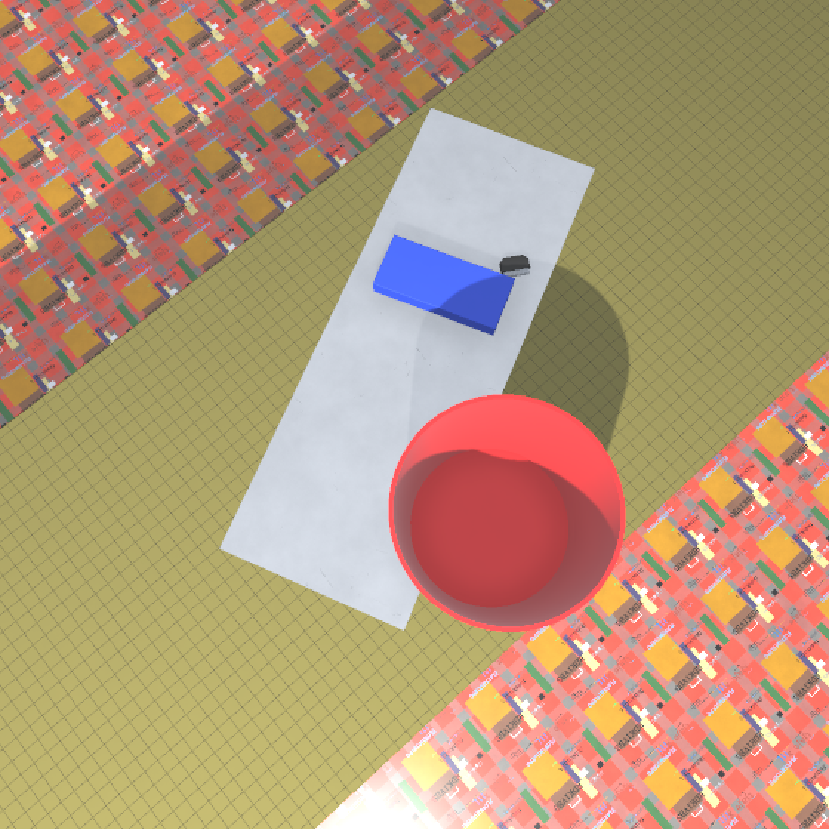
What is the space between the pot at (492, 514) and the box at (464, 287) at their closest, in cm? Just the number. 14.1
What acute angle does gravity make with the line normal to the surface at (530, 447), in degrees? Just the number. 82
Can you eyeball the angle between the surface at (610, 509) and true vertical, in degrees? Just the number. 2
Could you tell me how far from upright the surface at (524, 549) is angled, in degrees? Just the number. 90
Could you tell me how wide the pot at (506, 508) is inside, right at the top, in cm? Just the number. 22.6
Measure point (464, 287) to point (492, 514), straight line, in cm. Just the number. 29.2
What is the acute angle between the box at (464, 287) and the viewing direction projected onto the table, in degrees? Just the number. 68
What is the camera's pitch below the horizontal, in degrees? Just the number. 76
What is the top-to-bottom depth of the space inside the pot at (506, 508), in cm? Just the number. 18.4
